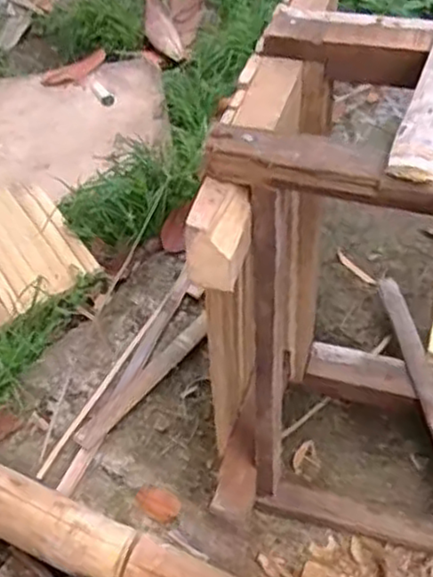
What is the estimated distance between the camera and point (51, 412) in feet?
3.052

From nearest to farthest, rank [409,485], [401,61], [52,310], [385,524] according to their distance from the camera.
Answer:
[401,61], [385,524], [409,485], [52,310]

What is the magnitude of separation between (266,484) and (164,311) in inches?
13.34

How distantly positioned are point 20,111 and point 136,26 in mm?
367

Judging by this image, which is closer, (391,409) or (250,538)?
(250,538)

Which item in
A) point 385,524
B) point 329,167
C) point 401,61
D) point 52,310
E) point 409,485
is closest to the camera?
point 329,167

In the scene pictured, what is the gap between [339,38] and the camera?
60.6cm

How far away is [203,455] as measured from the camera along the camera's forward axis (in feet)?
2.910

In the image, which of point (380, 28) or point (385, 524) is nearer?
point (380, 28)

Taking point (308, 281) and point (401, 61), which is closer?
point (401, 61)

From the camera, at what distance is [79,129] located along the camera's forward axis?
139.7cm

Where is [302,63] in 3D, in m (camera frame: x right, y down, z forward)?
(0.074, -0.194, 0.616)

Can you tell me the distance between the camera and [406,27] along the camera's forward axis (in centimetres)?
61.5

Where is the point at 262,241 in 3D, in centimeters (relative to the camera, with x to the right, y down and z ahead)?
(3.5, -3.6, 54.0)

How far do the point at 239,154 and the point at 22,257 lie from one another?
722 mm

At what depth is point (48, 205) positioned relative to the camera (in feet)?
3.932

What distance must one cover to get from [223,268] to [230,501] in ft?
1.212

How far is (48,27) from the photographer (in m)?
1.714

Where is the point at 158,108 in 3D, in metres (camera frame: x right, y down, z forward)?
(-0.118, -0.364, 1.432)

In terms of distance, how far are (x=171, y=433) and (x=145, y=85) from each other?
0.847 metres

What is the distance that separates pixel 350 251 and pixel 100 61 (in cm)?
80.0

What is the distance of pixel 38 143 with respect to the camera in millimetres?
1374

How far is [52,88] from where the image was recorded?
148.6 cm
